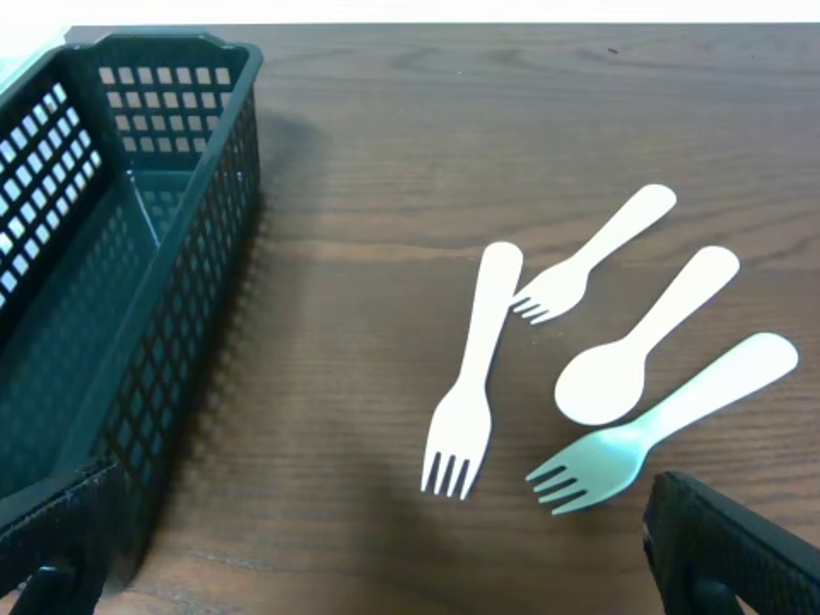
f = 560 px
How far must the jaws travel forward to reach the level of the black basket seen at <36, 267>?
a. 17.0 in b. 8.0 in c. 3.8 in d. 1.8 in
b.
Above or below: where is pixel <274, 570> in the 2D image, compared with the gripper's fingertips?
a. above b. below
b.
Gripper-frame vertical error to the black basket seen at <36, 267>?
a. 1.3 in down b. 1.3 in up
a.
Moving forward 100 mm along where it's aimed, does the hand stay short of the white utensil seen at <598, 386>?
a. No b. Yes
b.
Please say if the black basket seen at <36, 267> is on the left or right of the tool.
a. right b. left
b.
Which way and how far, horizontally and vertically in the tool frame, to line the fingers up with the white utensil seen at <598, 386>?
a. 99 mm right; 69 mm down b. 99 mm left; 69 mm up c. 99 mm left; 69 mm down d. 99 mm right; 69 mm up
a.
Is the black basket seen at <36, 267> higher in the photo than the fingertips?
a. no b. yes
b.
